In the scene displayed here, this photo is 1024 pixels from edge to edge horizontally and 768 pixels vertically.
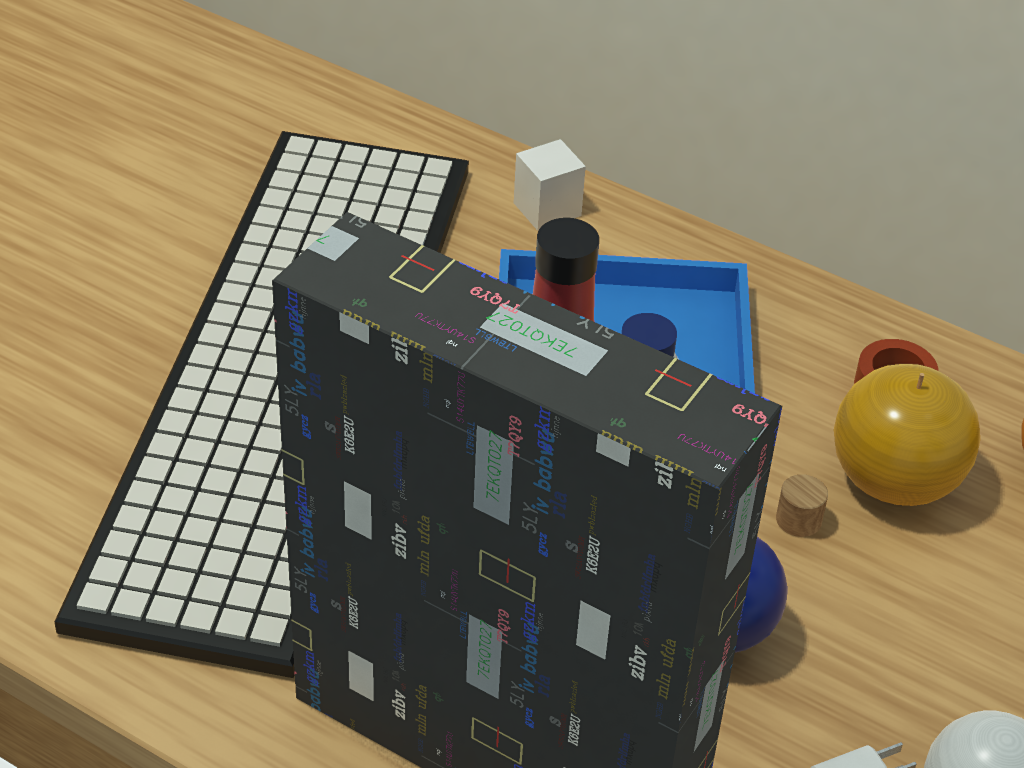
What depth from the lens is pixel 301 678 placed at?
102.6cm

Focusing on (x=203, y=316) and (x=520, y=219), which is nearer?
(x=203, y=316)

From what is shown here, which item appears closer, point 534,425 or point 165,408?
point 534,425

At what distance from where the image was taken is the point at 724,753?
3.377ft

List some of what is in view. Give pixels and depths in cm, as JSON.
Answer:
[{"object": "keyboard", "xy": [219, 430], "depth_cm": 115.4}, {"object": "block", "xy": [549, 183], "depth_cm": 129.3}]

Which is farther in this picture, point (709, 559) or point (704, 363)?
point (704, 363)

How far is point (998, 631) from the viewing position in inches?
43.06

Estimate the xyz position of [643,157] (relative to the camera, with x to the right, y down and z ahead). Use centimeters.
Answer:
(10.9, -18.8, 166.6)

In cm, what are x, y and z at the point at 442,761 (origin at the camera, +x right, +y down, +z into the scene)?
(-3.5, 18.8, 99.9)

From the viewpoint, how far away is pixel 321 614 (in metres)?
0.98

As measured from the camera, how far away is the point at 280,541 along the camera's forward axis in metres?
1.10

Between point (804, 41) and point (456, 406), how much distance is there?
77.4 centimetres

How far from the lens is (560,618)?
871 millimetres

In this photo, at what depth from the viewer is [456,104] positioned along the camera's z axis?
1749 millimetres

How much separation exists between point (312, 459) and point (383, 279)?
4.15 inches

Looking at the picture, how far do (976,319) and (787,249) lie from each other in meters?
0.17

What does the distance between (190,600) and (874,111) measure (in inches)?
27.68

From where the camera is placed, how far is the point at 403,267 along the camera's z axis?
2.774ft
